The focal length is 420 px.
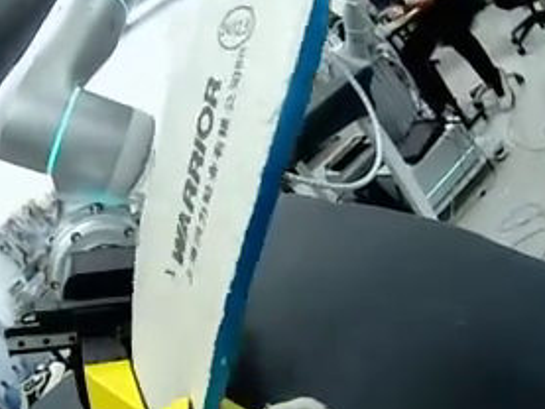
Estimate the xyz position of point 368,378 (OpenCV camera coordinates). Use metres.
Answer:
(0.055, 0.093, 0.209)

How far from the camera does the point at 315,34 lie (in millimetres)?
85

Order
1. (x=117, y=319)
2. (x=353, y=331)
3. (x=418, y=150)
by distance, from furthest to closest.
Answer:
1. (x=418, y=150)
2. (x=353, y=331)
3. (x=117, y=319)

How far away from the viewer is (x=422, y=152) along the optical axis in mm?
1637

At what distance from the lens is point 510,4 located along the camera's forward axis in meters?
2.677

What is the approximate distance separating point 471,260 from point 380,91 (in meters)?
1.717

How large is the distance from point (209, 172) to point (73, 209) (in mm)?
289

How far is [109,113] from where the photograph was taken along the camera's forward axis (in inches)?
13.92

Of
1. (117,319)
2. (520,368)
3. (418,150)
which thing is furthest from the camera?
(418,150)

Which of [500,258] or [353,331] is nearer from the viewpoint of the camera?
[500,258]

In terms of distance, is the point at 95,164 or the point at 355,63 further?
the point at 355,63

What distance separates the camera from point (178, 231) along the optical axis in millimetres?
114

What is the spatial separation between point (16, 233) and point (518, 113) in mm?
4883

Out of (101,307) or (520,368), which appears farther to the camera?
(101,307)

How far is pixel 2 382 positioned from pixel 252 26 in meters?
4.470

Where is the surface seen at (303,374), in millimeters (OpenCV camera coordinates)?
(23, 108, 250)

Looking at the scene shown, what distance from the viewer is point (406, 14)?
209.9 centimetres

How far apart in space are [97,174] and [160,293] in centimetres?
26.6

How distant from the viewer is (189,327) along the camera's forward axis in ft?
0.346

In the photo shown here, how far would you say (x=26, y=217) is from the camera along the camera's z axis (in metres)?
4.172

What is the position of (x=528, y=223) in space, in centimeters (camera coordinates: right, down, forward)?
(95.7, 3.9, 133.6)

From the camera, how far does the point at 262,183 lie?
89mm

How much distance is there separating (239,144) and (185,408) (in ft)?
0.225
